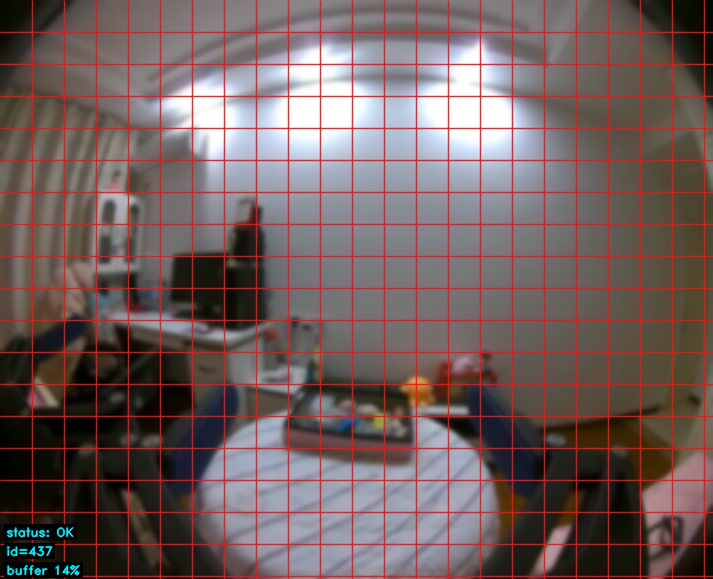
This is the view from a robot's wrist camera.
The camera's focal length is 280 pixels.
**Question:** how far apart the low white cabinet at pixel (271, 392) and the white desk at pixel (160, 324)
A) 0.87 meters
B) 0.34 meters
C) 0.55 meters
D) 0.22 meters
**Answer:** A

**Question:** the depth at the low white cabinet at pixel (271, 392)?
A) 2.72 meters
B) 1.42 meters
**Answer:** B

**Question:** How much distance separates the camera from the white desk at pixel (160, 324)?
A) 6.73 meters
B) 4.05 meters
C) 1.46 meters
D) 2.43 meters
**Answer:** C

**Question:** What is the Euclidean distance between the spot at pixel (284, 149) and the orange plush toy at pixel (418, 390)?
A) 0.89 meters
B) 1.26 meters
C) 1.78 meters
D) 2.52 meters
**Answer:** C

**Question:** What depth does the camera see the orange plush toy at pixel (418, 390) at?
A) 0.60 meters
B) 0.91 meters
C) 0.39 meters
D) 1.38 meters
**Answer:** D

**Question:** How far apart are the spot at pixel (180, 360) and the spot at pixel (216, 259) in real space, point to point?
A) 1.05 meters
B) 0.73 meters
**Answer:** A

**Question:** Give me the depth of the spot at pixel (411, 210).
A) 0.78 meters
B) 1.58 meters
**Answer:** B

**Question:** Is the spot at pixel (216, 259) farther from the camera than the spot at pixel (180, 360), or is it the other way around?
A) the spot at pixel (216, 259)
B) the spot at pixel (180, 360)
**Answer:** B

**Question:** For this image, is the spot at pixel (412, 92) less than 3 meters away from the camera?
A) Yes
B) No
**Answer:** A

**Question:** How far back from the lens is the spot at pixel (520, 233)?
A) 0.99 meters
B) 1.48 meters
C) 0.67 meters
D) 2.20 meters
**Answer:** B

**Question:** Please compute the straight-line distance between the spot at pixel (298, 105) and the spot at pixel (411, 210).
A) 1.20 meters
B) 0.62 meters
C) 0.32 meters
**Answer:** A

